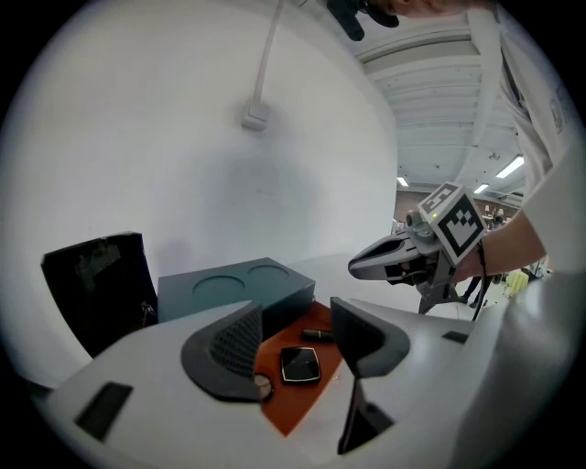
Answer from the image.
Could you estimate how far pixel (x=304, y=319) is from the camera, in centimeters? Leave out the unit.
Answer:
30.3
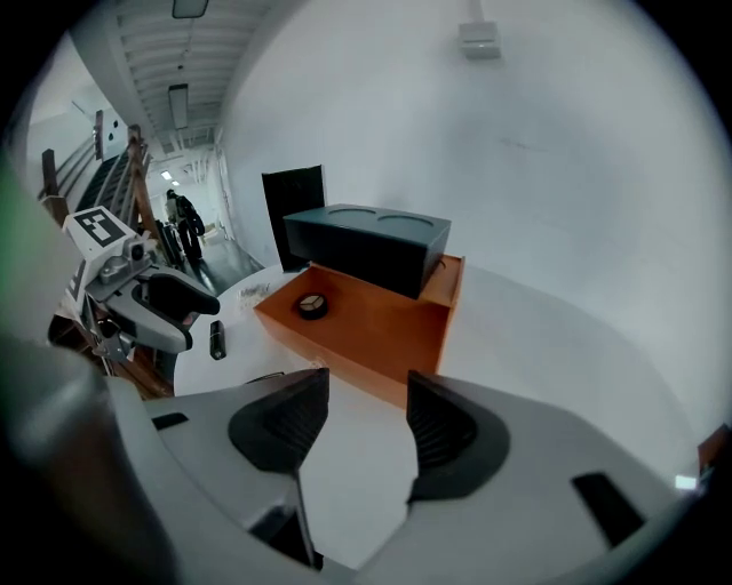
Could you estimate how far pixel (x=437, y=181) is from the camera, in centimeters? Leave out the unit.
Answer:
38.8
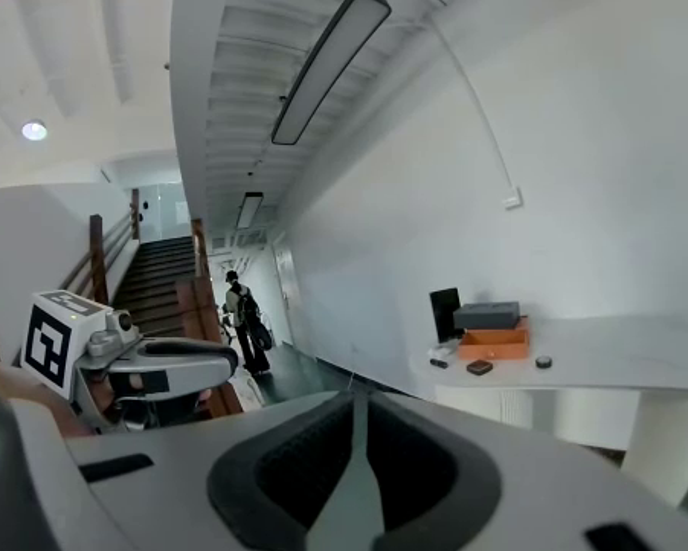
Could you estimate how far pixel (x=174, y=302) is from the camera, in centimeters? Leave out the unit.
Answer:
343.7
